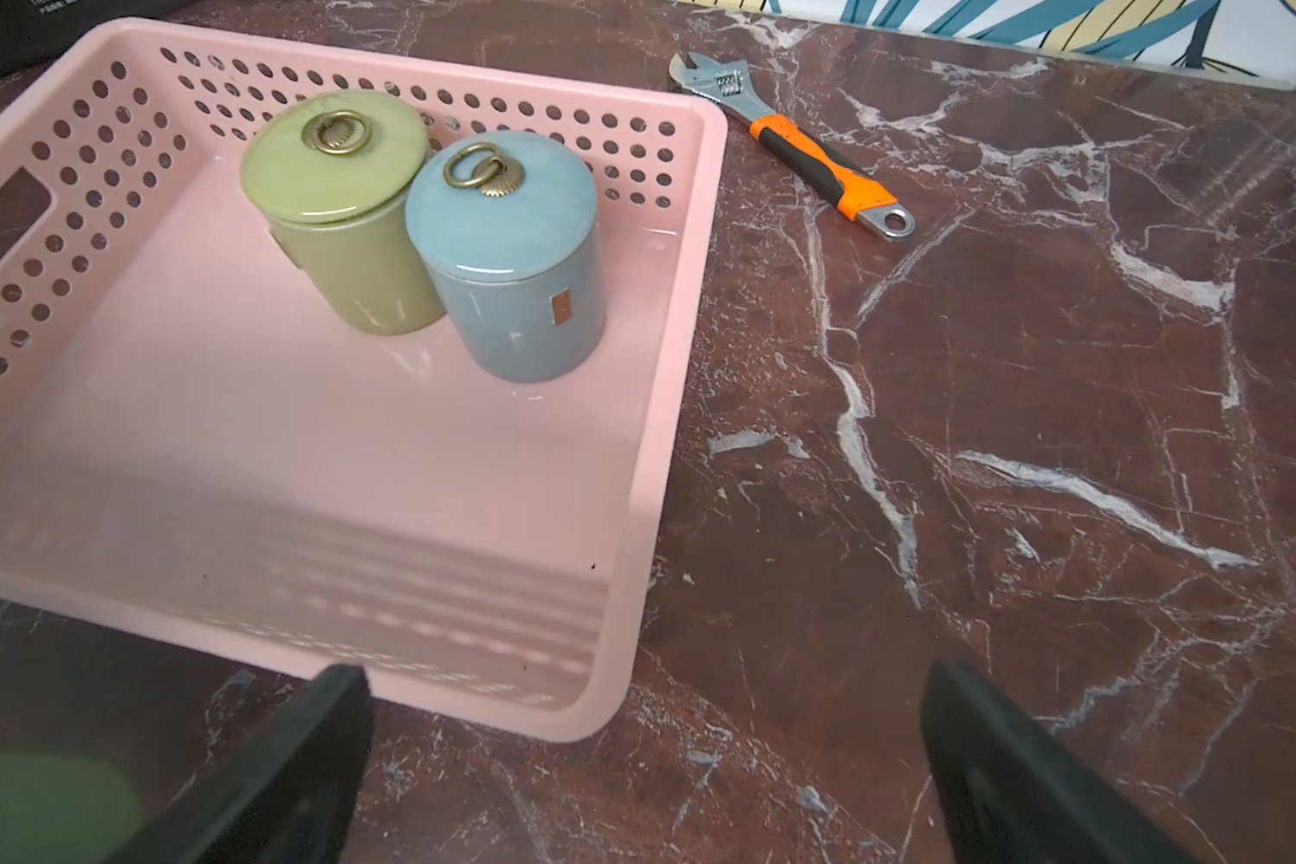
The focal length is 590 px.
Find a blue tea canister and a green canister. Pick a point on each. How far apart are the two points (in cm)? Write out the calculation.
Blue tea canister: at (504, 203), depth: about 23.4 cm
Green canister: at (331, 163), depth: about 24.4 cm
Gap in the image plane: about 7.7 cm
Depth gap = 24.4 - 23.4 = 1.0 cm
Total distance = sqrt(gap in the image plane^2 + depth gap^2) = sqrt(7.7^2 + 1.0^2) = 7.8 cm
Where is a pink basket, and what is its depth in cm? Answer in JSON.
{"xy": [129, 444], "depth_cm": 28.6}
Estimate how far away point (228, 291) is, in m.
0.328
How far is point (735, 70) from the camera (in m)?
0.409
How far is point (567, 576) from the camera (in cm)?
25.5
